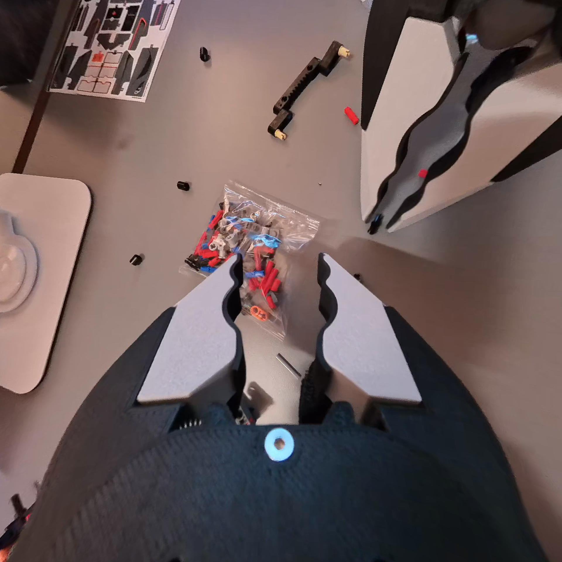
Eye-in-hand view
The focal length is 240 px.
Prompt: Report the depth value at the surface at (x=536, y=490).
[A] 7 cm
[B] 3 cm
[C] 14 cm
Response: C

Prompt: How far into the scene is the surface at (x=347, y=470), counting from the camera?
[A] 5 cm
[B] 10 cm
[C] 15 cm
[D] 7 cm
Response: A

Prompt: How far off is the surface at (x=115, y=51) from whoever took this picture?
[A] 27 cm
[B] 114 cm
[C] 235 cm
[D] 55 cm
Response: A

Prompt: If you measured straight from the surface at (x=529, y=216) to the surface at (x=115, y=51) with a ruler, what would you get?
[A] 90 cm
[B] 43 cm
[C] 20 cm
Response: B

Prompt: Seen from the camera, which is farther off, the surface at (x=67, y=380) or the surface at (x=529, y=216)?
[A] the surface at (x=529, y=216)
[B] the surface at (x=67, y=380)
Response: B

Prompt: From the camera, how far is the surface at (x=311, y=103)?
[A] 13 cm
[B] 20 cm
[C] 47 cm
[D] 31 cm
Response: B

